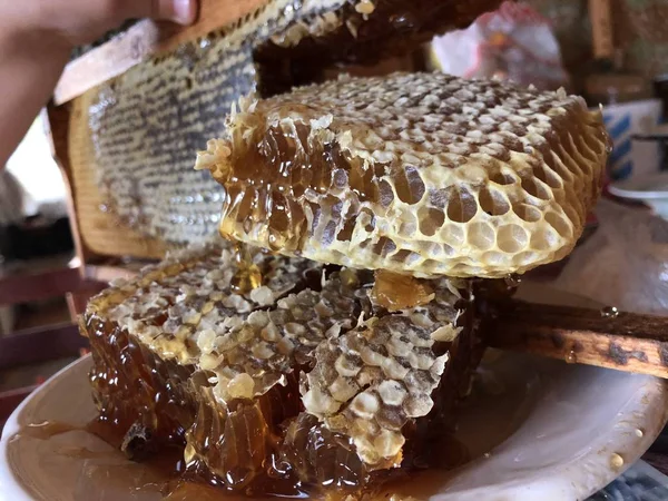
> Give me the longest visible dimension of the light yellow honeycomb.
At its longest, the light yellow honeycomb measures roughly 3.3 in.
